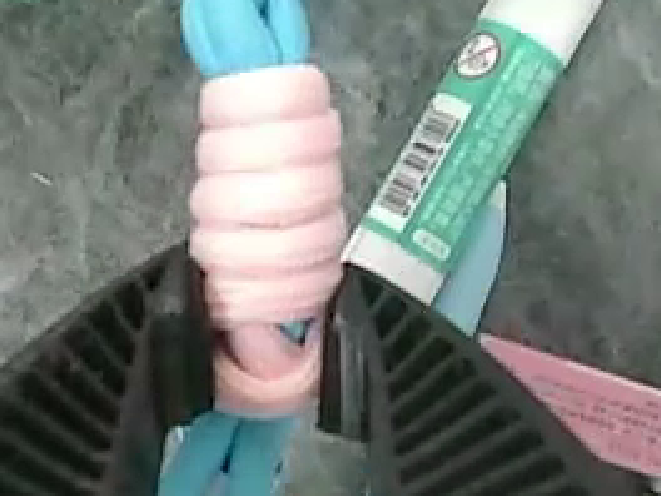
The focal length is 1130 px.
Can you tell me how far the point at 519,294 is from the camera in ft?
0.774

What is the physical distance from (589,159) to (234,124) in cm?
12.2

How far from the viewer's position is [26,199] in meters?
0.217

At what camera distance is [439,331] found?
119 millimetres

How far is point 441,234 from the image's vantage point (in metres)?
0.214

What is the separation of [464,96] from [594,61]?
39 mm

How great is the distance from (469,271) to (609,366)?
39mm

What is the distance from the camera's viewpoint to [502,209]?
229mm

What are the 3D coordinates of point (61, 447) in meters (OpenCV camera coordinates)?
(-0.024, 0.017, 0.103)

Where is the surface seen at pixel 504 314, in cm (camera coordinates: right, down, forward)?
(3.6, 1.4, 23.6)

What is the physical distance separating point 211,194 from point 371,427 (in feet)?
0.127

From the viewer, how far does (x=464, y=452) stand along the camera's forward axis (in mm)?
103

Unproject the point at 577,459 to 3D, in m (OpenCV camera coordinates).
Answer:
(0.021, 0.018, 0.101)

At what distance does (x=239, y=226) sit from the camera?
13.3cm

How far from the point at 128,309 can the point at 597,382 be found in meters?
0.123

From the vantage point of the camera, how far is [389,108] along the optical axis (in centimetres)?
22.9

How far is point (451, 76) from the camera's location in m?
0.218
